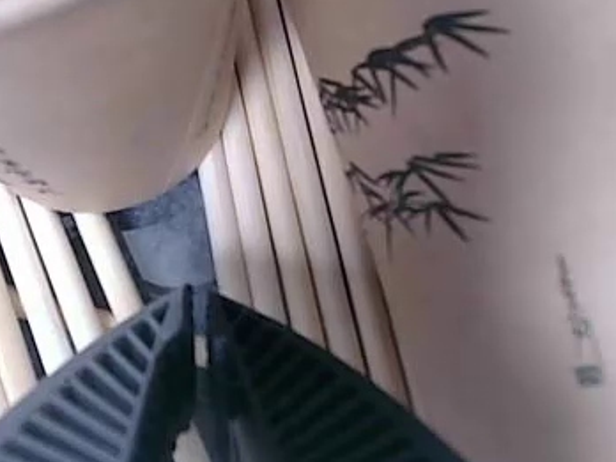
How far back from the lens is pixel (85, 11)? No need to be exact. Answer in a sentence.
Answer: Pixel (85, 11) is at a depth of 6 centimeters.
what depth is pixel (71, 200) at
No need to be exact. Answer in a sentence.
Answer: The depth of pixel (71, 200) is 13 centimeters.
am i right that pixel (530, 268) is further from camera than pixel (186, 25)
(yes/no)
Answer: yes
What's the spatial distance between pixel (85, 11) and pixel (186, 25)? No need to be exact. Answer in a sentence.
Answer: The estimated distance from pixel (186, 25) to pixel (85, 11) is 2 centimeters.
